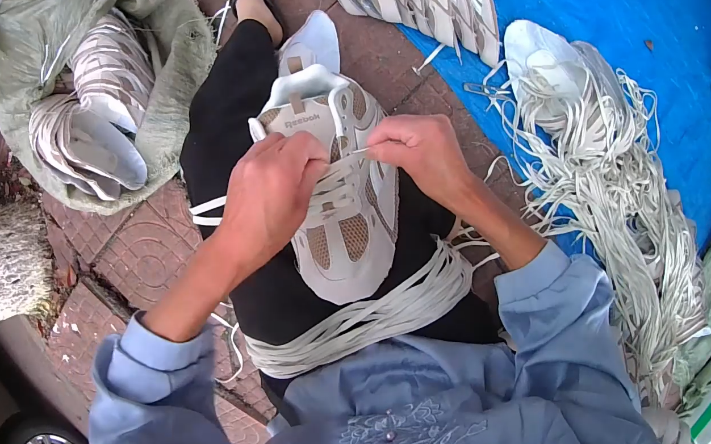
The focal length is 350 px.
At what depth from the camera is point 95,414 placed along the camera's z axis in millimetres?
206

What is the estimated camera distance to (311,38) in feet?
2.026

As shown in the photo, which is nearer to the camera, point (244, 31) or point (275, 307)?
point (275, 307)

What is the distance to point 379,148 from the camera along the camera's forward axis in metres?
0.312

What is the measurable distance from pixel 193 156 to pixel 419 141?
23.3 cm

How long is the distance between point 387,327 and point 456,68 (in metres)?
0.535

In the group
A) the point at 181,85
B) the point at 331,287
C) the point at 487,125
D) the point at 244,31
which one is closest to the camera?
the point at 331,287

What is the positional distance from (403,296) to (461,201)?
12.4 centimetres

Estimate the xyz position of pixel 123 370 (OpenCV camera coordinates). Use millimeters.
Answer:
(-185, 124, 219)

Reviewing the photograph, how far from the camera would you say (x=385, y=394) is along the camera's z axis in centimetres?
34.5

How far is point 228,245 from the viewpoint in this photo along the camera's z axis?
0.791ft

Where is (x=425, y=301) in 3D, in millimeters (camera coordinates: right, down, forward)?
(77, 83, 363)

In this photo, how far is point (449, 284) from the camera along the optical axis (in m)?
0.372

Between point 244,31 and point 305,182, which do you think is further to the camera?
point 244,31

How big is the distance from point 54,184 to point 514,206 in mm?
989

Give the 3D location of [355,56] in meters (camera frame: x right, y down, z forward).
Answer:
(0.010, -0.335, 0.653)

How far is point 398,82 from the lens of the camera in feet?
2.180

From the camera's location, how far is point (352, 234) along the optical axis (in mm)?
331

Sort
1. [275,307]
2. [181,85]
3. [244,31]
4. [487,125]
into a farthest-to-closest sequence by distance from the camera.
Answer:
[487,125]
[181,85]
[244,31]
[275,307]

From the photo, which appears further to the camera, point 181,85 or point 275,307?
point 181,85

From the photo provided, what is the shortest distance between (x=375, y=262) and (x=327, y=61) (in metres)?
0.480

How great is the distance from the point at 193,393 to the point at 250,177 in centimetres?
24.1

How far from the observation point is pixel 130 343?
22.6 centimetres
